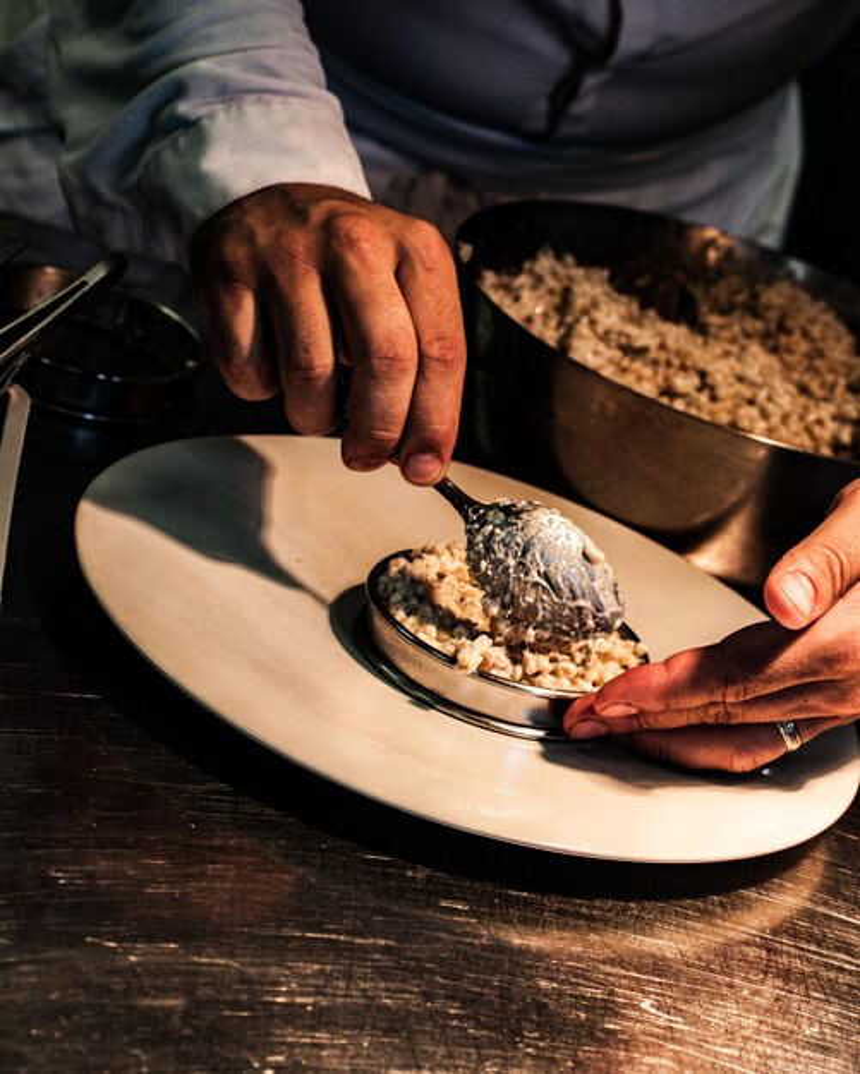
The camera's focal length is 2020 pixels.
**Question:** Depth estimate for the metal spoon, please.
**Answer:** 0.650m.

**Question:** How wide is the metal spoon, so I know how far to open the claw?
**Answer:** 0.036m.

